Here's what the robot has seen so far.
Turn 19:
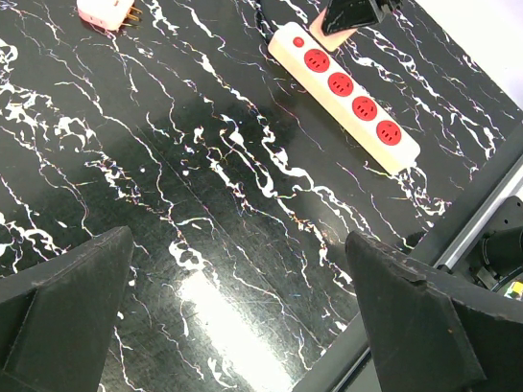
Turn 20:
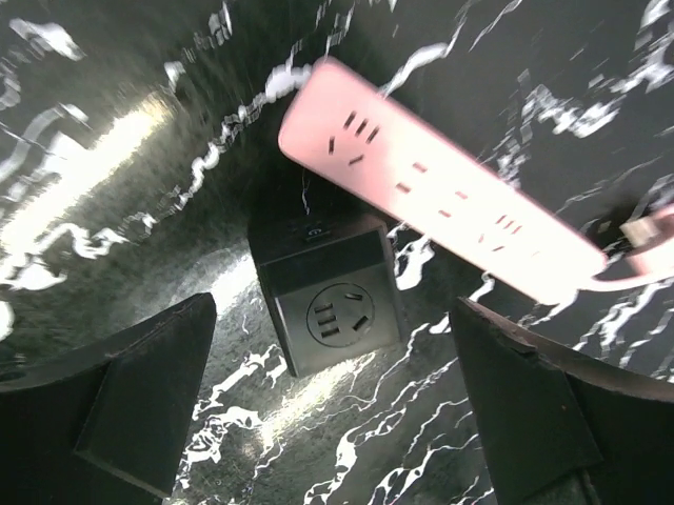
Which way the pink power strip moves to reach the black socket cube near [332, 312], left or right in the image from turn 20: left.
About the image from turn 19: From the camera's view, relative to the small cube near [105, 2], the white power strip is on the right.
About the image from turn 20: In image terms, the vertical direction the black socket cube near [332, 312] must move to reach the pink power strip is up.
